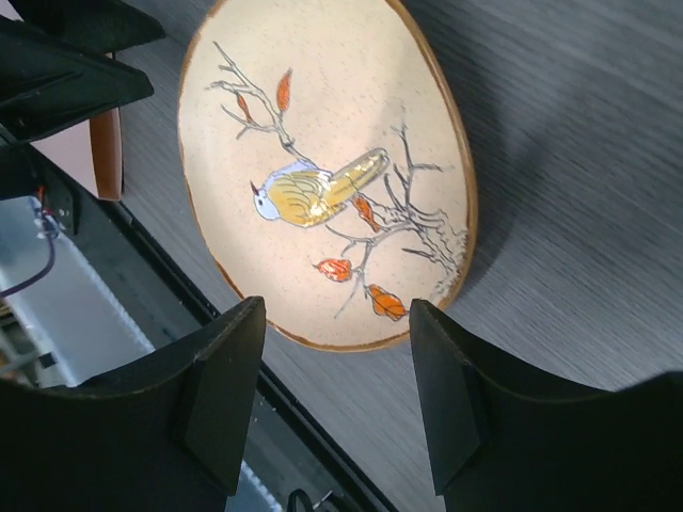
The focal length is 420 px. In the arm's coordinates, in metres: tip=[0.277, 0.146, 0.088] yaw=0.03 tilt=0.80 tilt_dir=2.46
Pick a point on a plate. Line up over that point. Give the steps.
Plate: at (326, 154)
Where the gripper would land: (419, 254)
Error right in the picture ≈ -0.058 m
Error up in the picture ≈ 0.040 m
Picture right, in the arm's axes = (cos(yaw), sin(yaw)) = (cos(0.03), sin(0.03)) = (1.000, 0.030)
Picture up, in the arm's axes = (-sin(yaw), cos(yaw)) = (-0.030, 1.000)
Move = error right · picture right + error up · picture up = -0.058 · (1.000, 0.030) + 0.040 · (-0.030, 1.000) = (-0.059, 0.038) m
Target = tip + move = (0.277, 0.146) + (-0.059, 0.038) = (0.218, 0.184) m
Distance to move = √((-0.059)² + 0.038²) = 0.070 m
Lined up before moving (within 0.02 m)? 0.070 ≥ 0.02, so no
